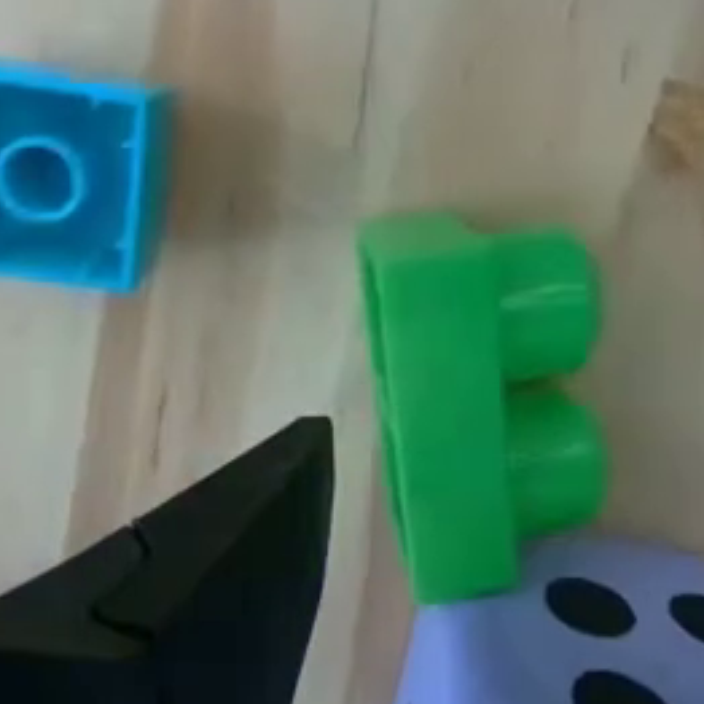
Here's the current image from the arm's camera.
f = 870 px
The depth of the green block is 14.1 centimetres.
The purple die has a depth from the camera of 14.3 centimetres.
